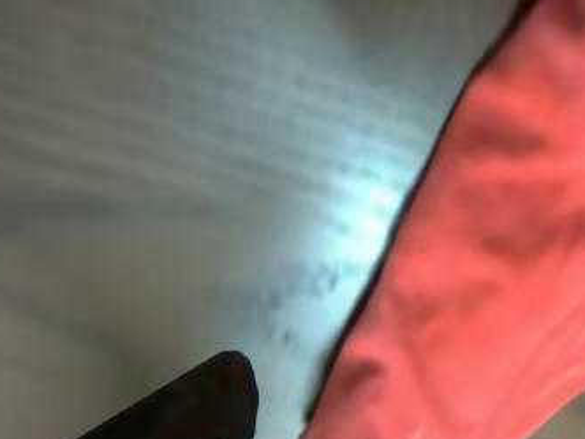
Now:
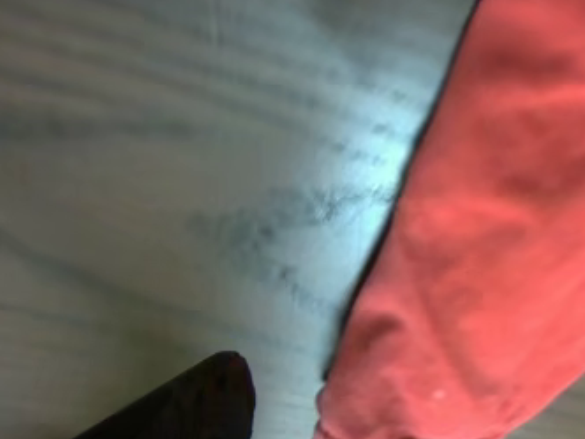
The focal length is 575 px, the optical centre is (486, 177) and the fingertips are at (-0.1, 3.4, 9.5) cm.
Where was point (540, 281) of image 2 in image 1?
[512, 330]
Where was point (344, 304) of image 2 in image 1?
[330, 349]
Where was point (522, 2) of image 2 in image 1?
[504, 88]
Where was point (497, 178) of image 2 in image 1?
[477, 238]
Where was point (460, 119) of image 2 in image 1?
[446, 187]
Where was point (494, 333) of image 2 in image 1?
[470, 378]
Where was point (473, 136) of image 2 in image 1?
[456, 202]
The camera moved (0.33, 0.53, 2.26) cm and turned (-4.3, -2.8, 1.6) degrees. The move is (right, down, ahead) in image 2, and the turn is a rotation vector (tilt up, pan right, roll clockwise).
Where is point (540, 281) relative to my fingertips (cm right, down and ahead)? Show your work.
Match in image 1: (512, 330)
Lens distortion: small
With the camera's turn undone = (512, 330) rotated by (4.3, 2.8, -1.6) degrees = (543, 284)
Shift in x = 543 - 540 = 3 px, too small to triangulate
Depth by eye: about 17.6 cm
Right of the camera = (x - centre x) * depth / focal length = (540 - 486) * 17.6 / 575 = 1.7 cm
Down from the camera = (y - centre y) * depth / focal length = (281 - 177) * 17.6 / 575 = 3.2 cm
Offset = (right, down, depth) - fingertips = (1.7, 3.2, 17.6) - (-0.1, 3.4, 9.5) = (1.8, -0.2, 8.1) cm
Between the fingers? no
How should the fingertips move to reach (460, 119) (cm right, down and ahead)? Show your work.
Match in image 1: (446, 187)
Lens distortion: small
With the camera's turn undone = (446, 187) rotated by (4.3, 2.8, -1.6) degrees = (474, 145)
Shift in y = 145 - 119 = 26 px
Pixels from centre = 145 - 177 = -32 px
Depth = (focal length * move down - pixels from centre * move ahead) / shift = (575 * 0.53 - (-32) * 2.26) / 26 = (304.75 - (-72.32)) / 26 = 377.07 / 26 = 14.5 cm
Right of the camera = (x - centre x) * depth / focal length = (460 - 486) * 14.5 / 575 = -0.7 cm
Down from the camera = (y - centre y) * depth / focal length = (119 - 177) * 14.5 / 575 = -1.5 cm
Offset = (right, down, depth) - fingertips = (-0.7, -1.5, 14.5) - (-0.1, 3.4, 9.5) = (-0.6, -4.9, 5.0) cm
Between the fingers? no
